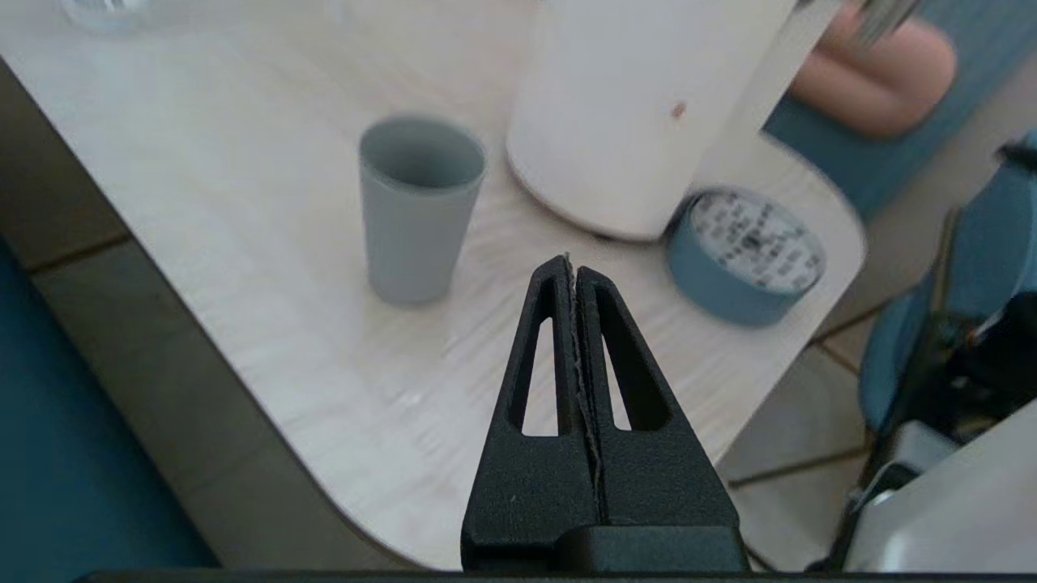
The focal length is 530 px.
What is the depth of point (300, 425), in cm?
30.9
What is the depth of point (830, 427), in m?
1.44
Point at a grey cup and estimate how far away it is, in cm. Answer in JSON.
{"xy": [420, 207], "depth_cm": 30.3}
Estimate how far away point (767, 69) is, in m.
0.36
